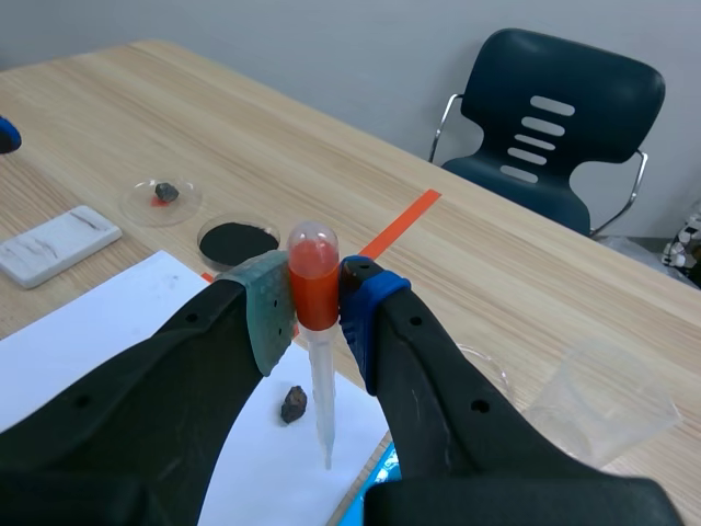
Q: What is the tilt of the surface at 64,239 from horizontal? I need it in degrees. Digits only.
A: 3
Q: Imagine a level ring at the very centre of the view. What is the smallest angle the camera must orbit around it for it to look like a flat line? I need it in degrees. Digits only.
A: 45
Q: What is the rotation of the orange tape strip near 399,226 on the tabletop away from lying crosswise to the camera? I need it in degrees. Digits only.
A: 55
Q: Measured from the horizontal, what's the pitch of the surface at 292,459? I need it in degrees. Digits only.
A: 1
